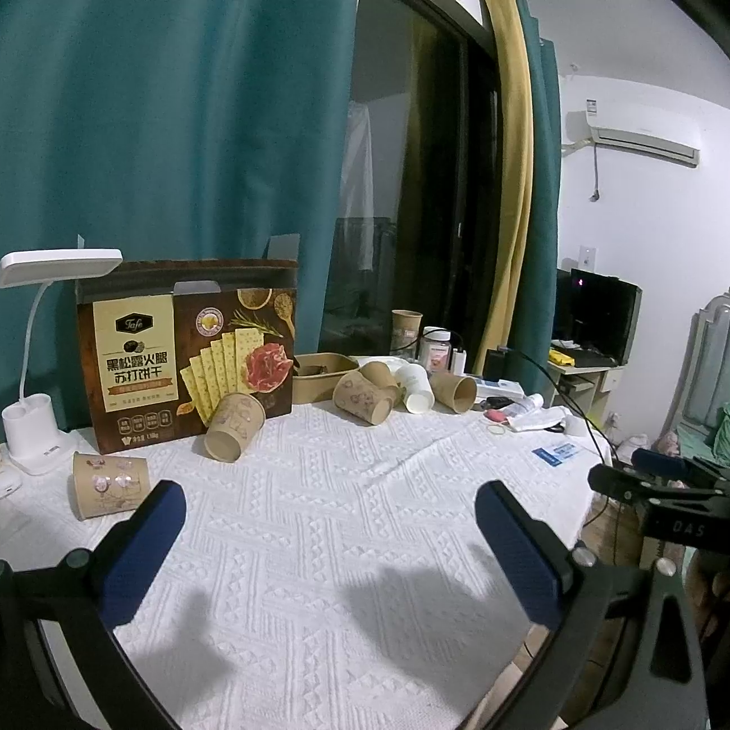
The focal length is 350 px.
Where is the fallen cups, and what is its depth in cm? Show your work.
Position in the image: (233, 427)
Opposite edges: (212, 417), (254, 438)
Apparent span = √((254 − 212)² + (438 − 417)²) = 47 px
Actual span ≈ 6.4 cm
Depth = focal length × actual span / apparent span = 350 × 6.4 / 47 = 47.7 cm
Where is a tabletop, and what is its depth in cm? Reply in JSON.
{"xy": [333, 505], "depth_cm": 38.8}
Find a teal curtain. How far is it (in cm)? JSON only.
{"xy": [137, 141], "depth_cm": 37.5}
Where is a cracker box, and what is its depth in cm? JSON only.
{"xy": [188, 349], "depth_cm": 45.4}
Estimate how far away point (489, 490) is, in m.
0.097
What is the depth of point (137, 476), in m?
0.318
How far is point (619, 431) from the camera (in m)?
1.612
